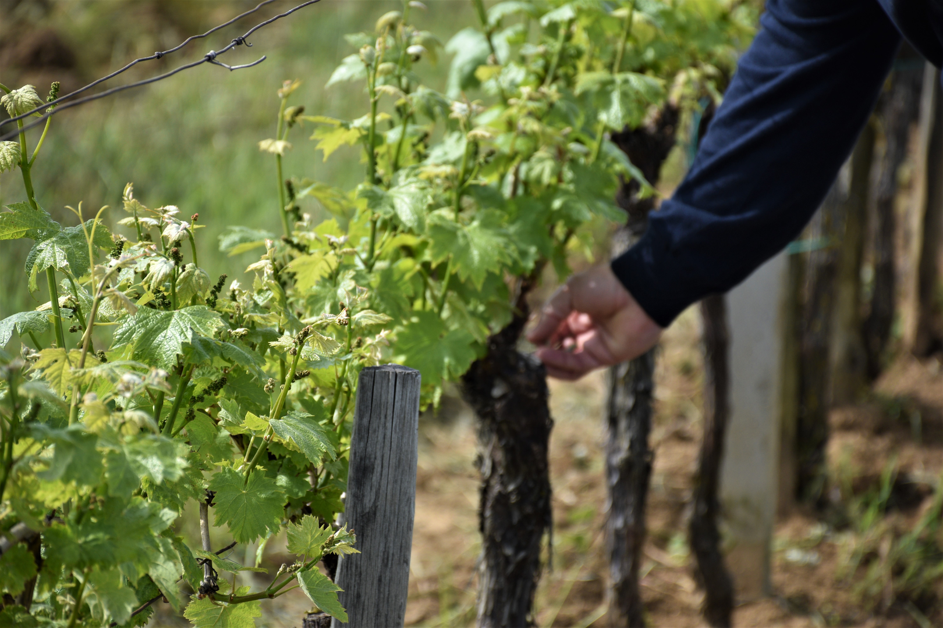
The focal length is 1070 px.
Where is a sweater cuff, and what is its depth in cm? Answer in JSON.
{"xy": [656, 278], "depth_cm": 125.9}
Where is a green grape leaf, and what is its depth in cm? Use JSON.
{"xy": [164, 332], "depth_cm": 81.0}
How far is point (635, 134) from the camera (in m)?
1.518
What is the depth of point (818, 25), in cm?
117.6
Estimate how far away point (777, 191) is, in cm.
123.1
